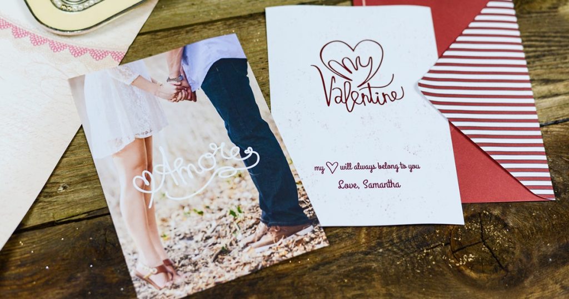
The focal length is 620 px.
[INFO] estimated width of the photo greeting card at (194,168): 140 mm
